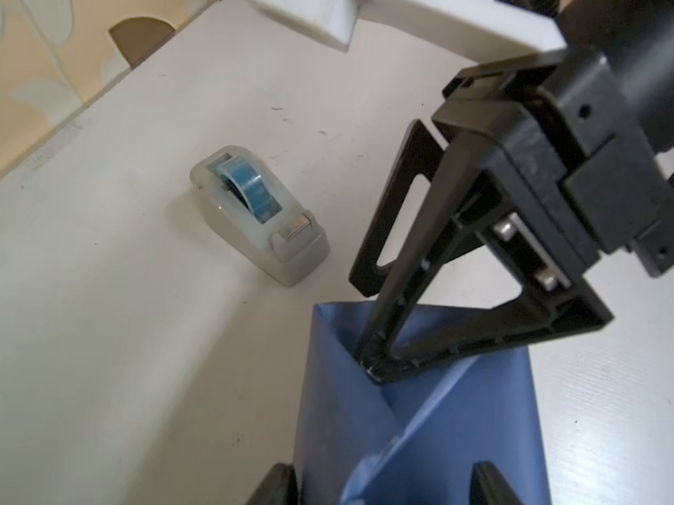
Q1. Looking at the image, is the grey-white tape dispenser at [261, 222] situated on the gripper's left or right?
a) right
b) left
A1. b

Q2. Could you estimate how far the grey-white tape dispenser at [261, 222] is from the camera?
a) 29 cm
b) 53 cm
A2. a

